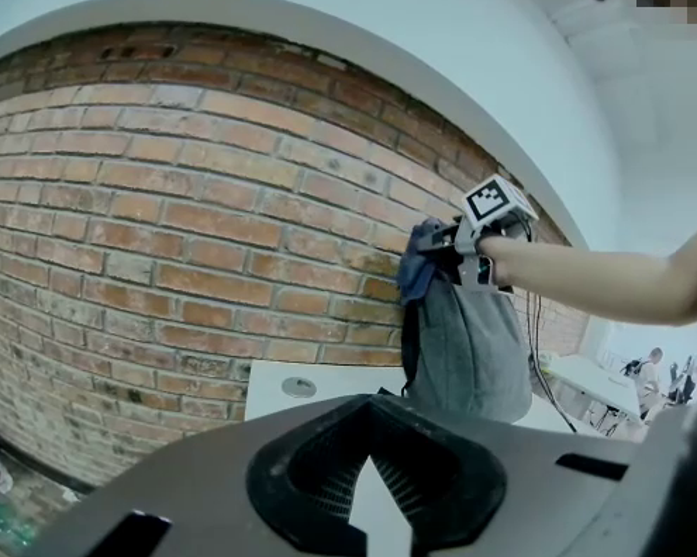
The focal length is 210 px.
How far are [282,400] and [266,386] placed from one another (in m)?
0.045

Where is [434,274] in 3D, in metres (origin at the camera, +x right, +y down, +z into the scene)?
(0.157, -0.008, 0.370)

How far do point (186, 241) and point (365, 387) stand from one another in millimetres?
465

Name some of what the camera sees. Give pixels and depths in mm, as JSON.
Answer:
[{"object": "bunched blue cloth", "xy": [421, 265], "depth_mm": 376}, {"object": "grey backpack", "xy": [473, 345], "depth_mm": 297}, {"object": "round grey disc", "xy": [296, 386], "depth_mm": 370}]

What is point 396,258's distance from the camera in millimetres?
496

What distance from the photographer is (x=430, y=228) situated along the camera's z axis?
14.66 inches

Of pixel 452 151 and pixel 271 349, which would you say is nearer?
pixel 271 349

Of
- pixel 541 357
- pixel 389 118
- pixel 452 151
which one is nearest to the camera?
pixel 389 118

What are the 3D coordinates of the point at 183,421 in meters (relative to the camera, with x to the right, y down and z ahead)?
(-0.408, 0.337, 0.381)

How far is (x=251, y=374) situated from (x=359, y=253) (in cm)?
33.4

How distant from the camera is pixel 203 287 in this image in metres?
0.371

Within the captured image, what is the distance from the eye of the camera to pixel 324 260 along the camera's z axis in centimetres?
44.2

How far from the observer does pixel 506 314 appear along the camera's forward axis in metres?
0.383

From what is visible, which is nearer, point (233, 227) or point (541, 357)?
point (233, 227)

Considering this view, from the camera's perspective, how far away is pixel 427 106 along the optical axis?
0.456 meters

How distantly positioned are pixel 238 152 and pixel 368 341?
19.58 inches

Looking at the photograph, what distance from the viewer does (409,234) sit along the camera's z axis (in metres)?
0.499

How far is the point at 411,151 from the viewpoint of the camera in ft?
1.531
